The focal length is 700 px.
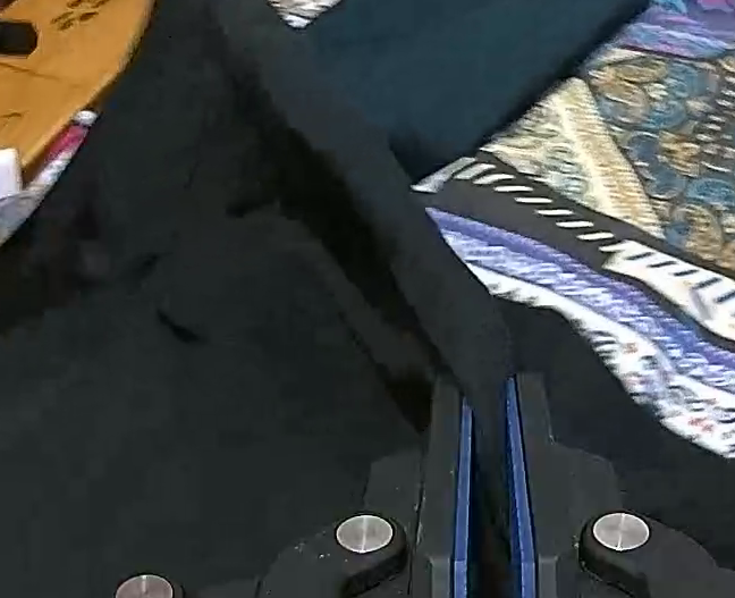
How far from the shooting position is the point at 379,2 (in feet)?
1.581

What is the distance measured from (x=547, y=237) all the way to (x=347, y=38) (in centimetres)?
26.5

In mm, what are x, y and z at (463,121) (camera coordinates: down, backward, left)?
(-88, -339, -47)

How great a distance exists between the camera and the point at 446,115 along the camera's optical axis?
1.145ft

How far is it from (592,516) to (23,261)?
1.300ft

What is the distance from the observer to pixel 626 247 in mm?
270

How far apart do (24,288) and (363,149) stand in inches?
11.35

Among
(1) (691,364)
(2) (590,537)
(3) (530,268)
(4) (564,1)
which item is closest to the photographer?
(2) (590,537)

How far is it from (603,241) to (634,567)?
221 mm

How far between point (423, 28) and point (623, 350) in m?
0.305

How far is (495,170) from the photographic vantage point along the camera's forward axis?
0.301 m

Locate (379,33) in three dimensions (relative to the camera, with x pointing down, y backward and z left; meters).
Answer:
(-0.183, -0.463, -0.005)

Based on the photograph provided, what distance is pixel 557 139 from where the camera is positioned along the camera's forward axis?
12.52 inches

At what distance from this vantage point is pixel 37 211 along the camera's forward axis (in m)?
0.412

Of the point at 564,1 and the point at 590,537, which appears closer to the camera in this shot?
the point at 590,537

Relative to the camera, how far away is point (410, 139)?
34.6cm

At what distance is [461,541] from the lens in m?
0.080

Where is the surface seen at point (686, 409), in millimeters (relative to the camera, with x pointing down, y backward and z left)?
(40, -221, -108)

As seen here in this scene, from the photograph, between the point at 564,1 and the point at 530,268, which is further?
the point at 564,1

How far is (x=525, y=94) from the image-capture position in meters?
0.342

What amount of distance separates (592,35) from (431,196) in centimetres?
17.5

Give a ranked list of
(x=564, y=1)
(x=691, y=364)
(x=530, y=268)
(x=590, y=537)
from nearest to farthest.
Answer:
(x=590, y=537)
(x=691, y=364)
(x=530, y=268)
(x=564, y=1)

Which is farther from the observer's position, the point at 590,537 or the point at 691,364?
the point at 691,364
